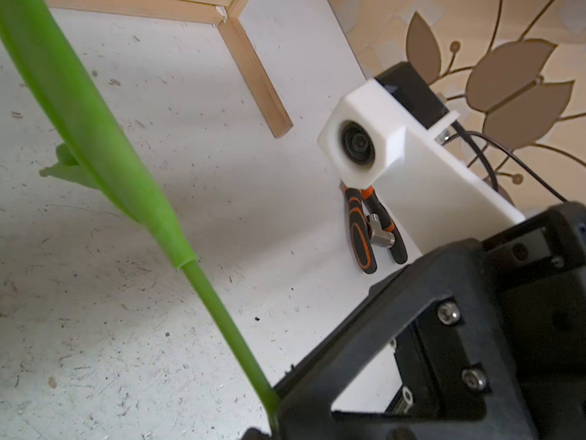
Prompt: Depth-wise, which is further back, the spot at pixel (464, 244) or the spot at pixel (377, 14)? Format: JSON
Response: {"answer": "spot at pixel (377, 14)"}

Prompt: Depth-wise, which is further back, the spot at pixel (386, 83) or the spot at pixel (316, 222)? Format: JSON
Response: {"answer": "spot at pixel (316, 222)"}

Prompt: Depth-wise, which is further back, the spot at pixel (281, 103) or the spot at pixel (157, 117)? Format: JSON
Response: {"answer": "spot at pixel (281, 103)"}

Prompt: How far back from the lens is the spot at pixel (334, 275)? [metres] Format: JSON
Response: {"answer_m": 0.385}

